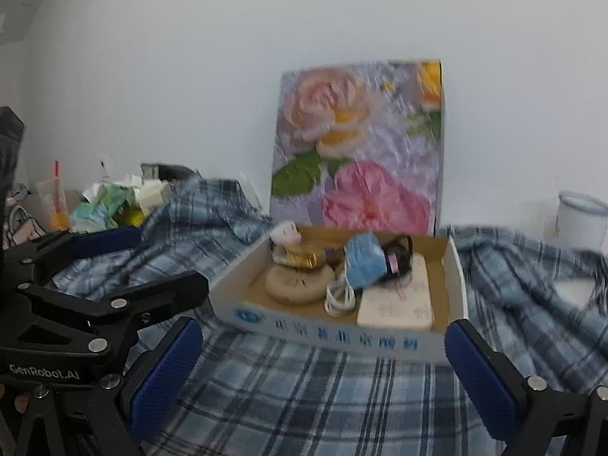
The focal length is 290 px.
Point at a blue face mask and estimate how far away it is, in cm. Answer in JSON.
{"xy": [365, 256], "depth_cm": 30.3}
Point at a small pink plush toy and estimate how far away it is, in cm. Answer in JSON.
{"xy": [284, 233], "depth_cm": 38.2}
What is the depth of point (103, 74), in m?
0.718
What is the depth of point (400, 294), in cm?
28.8
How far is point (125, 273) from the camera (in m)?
0.358
